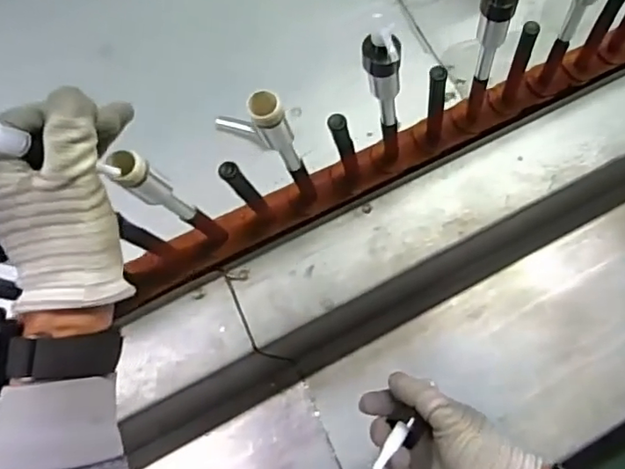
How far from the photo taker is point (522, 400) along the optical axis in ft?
2.343

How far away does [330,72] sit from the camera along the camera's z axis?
697mm

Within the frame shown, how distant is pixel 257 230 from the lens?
2.007ft

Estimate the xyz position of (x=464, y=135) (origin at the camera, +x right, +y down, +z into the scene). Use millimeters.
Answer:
(175, -114, 598)

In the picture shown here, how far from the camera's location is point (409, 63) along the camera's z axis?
664 mm

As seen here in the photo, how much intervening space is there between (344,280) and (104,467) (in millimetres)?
300

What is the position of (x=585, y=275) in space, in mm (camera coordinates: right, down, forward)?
(385, 60, 720)

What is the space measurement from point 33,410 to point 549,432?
59.1 cm

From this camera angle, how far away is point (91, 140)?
35.7 cm

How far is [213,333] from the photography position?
0.612 m

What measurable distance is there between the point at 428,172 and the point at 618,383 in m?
0.392

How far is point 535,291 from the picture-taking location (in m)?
0.718

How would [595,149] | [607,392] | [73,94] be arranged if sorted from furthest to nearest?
[607,392], [595,149], [73,94]

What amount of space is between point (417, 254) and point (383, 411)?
0.182 meters

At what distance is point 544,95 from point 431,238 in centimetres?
22.0

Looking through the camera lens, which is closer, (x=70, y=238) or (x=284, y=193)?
(x=70, y=238)

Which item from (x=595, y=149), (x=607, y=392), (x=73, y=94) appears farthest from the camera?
(x=607, y=392)

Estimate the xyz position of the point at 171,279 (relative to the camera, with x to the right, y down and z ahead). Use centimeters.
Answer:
(-14.0, 4.3, 61.9)

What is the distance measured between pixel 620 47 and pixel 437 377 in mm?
486

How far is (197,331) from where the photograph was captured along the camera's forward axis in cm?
61.5

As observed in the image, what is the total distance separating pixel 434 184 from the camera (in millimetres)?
608

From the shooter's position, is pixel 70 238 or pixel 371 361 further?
pixel 371 361

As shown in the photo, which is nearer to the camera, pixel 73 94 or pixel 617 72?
pixel 73 94
